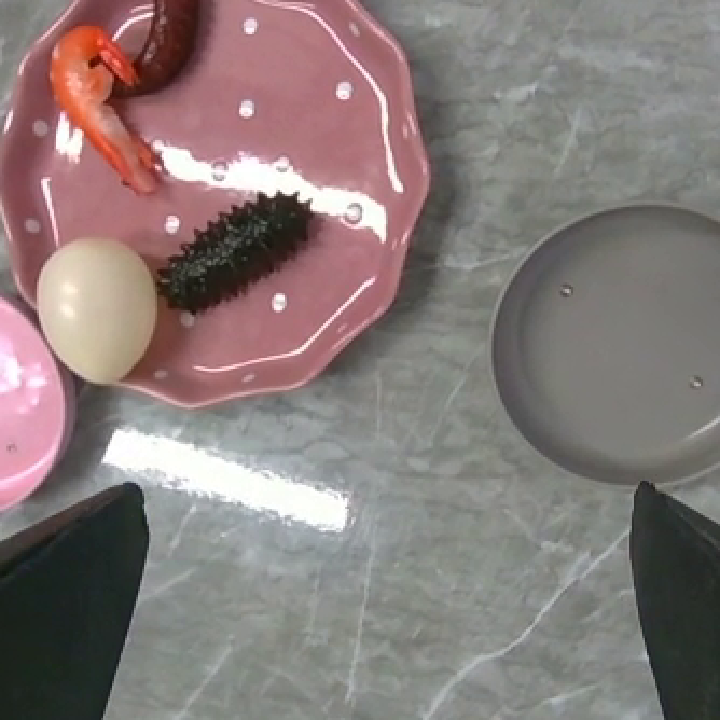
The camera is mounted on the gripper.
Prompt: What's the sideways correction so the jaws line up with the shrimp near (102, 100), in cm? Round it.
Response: Best guess: 13 cm left.

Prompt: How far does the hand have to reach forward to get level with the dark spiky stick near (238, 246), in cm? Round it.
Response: Looks like 19 cm.

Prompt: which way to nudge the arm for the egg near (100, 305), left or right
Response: For the egg near (100, 305), it's left.

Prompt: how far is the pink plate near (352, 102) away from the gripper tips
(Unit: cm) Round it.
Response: Close to 25 cm.

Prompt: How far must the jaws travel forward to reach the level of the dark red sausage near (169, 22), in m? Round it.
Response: Something like 0.27 m.

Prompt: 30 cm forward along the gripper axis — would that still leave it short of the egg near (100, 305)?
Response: no

